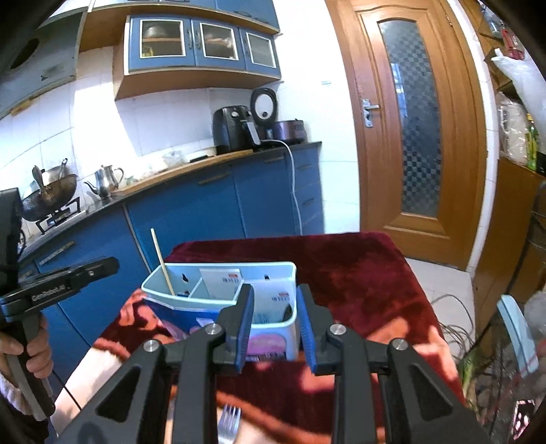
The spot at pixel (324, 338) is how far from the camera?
around 71 mm
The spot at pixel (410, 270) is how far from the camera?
around 319 mm
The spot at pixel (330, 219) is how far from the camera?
around 1549 mm
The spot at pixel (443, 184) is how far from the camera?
around 897 mm
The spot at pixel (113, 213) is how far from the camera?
around 508 mm
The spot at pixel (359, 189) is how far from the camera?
around 1276 mm
